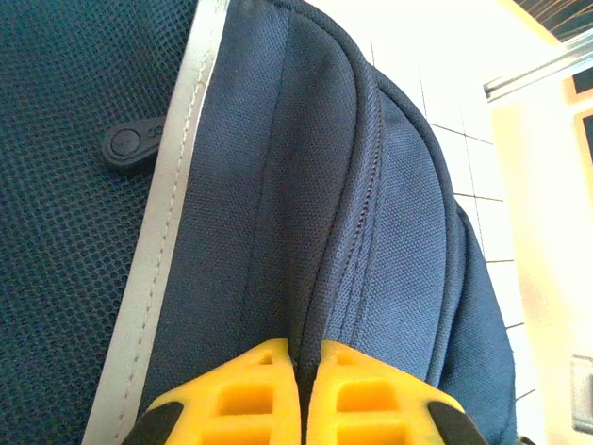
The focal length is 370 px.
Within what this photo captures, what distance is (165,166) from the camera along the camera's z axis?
0.408 ft

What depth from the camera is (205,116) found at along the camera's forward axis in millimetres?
128

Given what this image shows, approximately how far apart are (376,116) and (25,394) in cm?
13.4

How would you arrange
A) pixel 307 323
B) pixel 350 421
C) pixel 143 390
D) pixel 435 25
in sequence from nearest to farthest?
pixel 350 421 → pixel 307 323 → pixel 143 390 → pixel 435 25

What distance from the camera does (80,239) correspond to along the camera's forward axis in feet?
0.424

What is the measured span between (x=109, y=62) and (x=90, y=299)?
93 mm

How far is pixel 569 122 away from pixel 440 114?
25.3cm

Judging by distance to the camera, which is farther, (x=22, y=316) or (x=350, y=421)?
(x=22, y=316)

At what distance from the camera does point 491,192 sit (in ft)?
1.985

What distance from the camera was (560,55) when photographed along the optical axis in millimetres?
613

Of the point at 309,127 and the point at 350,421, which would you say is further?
the point at 309,127

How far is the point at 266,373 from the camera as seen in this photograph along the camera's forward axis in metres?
0.073

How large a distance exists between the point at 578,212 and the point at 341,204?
67.5 cm

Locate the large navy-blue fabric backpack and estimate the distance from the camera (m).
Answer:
(389, 234), 0.110 m

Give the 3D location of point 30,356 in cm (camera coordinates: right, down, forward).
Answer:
(-8.5, 4.3, 11.7)

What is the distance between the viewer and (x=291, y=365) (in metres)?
0.078

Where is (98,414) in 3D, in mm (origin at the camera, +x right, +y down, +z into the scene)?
(-57, 56, 106)

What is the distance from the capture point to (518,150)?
67.3 cm
